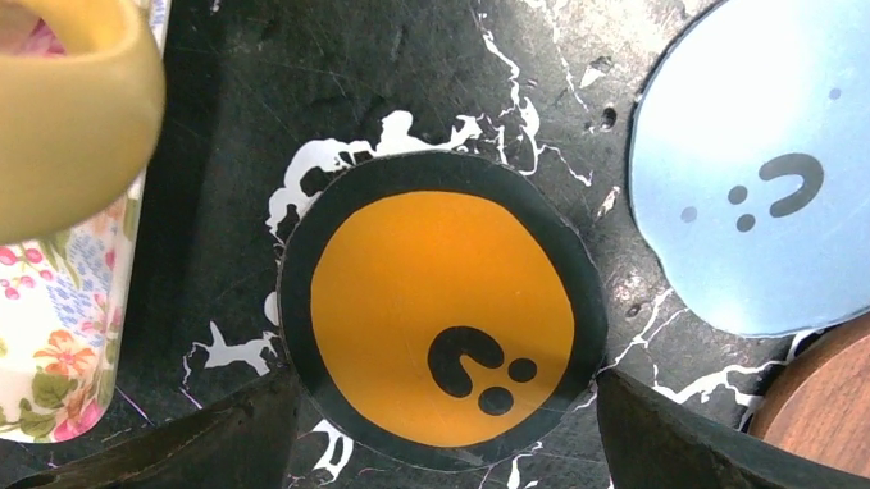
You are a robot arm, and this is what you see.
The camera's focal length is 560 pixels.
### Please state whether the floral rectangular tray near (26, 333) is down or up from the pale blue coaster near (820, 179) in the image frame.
down

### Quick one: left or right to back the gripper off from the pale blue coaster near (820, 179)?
left

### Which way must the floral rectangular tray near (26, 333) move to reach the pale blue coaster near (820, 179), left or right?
right

